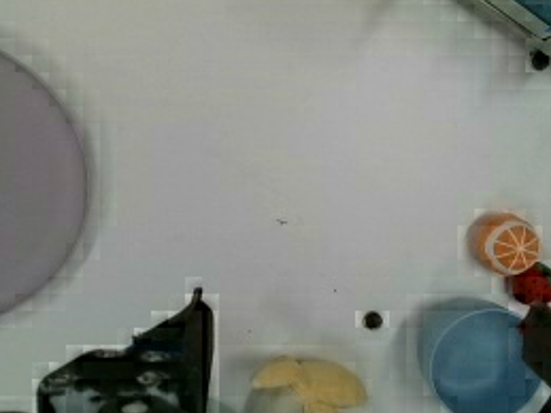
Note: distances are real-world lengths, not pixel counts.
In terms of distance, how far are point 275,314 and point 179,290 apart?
0.085 m

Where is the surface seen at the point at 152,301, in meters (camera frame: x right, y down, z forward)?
(-0.106, 0.082, 0.560)

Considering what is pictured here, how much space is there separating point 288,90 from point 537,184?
0.231 m

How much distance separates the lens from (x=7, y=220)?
0.525m

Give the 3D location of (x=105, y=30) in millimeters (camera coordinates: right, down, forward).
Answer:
(-142, -147, 540)

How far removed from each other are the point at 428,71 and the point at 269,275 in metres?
0.228

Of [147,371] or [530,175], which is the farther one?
[530,175]

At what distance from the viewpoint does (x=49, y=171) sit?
0.520 m

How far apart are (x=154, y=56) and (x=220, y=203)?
13.8 centimetres

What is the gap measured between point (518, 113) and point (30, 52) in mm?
419

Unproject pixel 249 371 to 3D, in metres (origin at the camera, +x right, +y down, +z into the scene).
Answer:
(-0.022, 0.142, 0.565)

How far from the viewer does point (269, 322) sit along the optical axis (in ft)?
1.871

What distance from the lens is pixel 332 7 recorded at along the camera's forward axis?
1.896ft

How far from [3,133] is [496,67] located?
0.422 metres

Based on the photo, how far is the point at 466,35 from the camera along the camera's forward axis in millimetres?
589

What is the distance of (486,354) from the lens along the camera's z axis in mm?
568

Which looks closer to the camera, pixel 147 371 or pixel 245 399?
pixel 147 371

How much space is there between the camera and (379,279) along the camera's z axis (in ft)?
1.887

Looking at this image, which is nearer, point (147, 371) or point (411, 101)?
point (147, 371)

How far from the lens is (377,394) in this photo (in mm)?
571

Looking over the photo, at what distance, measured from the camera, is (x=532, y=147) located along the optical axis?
58.8cm
